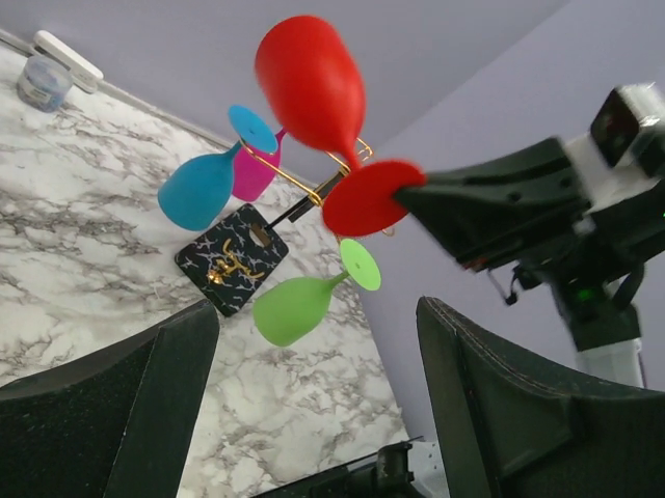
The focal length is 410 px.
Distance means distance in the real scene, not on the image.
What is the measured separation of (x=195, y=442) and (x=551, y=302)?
70.1cm

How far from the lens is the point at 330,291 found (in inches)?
21.08

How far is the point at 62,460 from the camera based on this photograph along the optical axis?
64 mm

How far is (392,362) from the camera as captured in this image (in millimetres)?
1002

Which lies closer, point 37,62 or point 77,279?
point 77,279

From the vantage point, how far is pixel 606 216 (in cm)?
32.0

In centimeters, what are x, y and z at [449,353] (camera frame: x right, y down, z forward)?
(3.0, 2.7, 10.9)

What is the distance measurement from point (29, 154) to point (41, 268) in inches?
7.16

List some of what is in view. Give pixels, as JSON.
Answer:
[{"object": "magenta glass", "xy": [249, 171]}, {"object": "green glass", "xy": [291, 309]}, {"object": "blue glass", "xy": [195, 189]}, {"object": "wine glass rack", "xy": [223, 254]}]

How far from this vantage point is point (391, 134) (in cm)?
113.3

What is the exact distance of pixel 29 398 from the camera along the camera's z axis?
6.1 cm

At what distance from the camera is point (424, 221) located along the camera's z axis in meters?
0.292

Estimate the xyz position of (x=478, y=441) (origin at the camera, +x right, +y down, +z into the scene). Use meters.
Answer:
(0.031, 0.041, 0.089)

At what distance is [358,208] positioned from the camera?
27.5cm

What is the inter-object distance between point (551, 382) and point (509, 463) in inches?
0.68

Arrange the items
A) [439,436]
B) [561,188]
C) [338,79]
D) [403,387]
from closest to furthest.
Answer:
[439,436] < [561,188] < [338,79] < [403,387]

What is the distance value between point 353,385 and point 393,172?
686 mm
